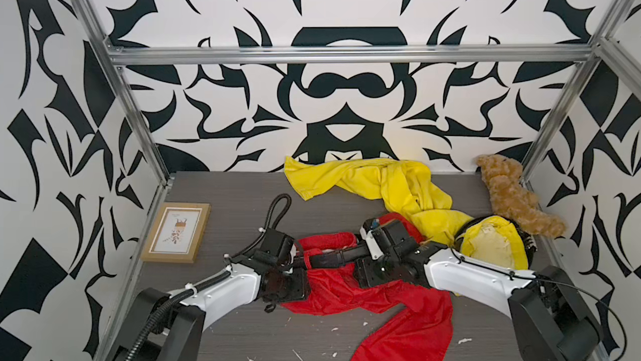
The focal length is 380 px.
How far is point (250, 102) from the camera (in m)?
1.07
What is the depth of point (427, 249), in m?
0.70
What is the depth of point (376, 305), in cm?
91.1
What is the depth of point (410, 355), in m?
0.86
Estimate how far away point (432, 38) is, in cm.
92.8
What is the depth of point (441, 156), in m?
1.22
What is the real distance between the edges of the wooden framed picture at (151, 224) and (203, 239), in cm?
15.9
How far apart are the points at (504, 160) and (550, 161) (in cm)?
13.5
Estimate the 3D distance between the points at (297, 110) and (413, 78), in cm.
32.9
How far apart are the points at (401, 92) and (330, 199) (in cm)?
36.5
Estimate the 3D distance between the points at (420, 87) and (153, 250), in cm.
85.1
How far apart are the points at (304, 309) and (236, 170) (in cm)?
54.8
